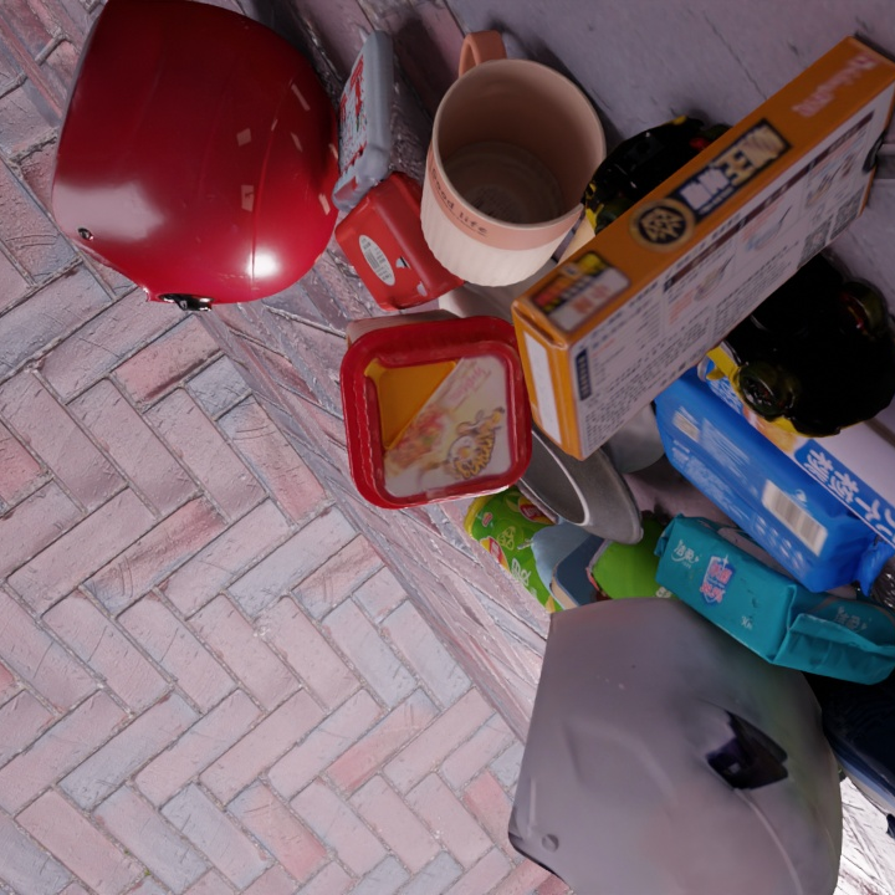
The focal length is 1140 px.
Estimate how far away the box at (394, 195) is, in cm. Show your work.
Endpoints: (366, 38), (440, 296)
True span ≈ 17.0 cm
Apparent span = √((440 − 366)² + (296 − 38)²) = 268 px
Depth = focal length × true span / apparent span = 1140 × 17.0 / 268 = 72.3 cm
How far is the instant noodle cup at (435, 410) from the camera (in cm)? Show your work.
Endpoints: (434, 311), (434, 503)
True span ≈ 12.3 cm
Apparent span = 503 − 311 = 192 px
Depth = focal length × true span / apparent span = 1140 × 12.3 / 192 = 73.0 cm
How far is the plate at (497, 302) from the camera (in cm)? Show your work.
Endpoints: (464, 286), (657, 461)
True span ≈ 18.0 cm
Apparent span = √((657 − 464)² + (461 − 286)²) = 261 px
Depth = focal length × true span / apparent span = 1140 × 18.0 / 261 = 78.6 cm
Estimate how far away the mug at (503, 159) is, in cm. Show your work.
Endpoints: (550, 67), (465, 283)
True span ≈ 11.9 cm
Apparent span = √((550 − 465)² + (283 − 67)²) = 232 px
Depth = focal length × true span / apparent span = 1140 × 11.9 / 232 = 58.5 cm
